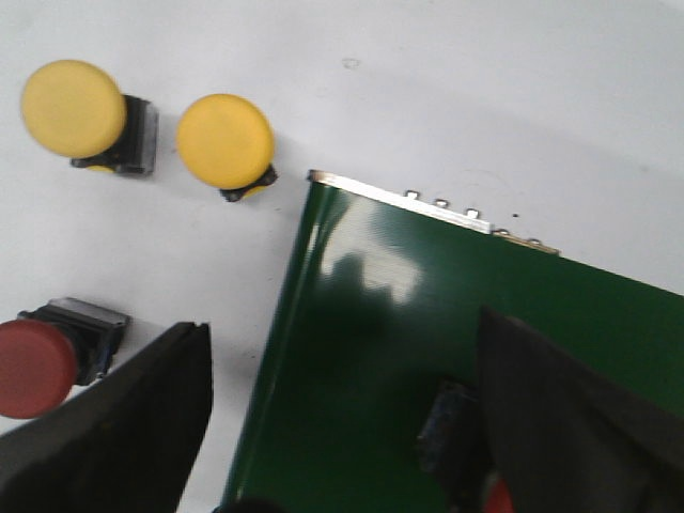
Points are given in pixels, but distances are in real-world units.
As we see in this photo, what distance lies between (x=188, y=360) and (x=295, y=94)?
0.208 meters

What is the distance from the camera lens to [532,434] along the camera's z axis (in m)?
0.094

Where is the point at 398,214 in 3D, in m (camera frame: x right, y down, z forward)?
(0.024, -0.008, 0.223)

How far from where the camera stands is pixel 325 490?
0.722ft

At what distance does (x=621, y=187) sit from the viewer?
30.5cm

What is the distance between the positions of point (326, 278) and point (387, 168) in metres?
0.094

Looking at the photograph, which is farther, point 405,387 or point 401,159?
point 401,159

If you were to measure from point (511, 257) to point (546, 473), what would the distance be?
14.8 centimetres

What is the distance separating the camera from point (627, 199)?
305mm

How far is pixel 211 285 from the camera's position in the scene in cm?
28.2

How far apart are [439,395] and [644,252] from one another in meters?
0.167

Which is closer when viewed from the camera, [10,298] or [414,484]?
[414,484]

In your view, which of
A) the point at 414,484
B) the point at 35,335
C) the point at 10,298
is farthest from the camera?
the point at 10,298

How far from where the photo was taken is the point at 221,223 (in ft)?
0.927

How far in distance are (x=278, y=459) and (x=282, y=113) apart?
17.2 cm

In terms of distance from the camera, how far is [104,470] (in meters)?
0.072

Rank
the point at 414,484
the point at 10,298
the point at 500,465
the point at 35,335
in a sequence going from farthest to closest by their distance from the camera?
the point at 10,298
the point at 414,484
the point at 35,335
the point at 500,465

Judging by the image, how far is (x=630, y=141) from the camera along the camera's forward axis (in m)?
0.306

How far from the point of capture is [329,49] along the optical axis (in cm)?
28.8

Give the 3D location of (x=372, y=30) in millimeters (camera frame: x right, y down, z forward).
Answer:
(16, -112, 291)

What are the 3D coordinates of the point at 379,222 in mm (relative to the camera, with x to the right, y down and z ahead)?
(16, -4, 223)

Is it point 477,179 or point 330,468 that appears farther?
point 477,179

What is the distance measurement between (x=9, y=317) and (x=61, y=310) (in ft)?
0.154
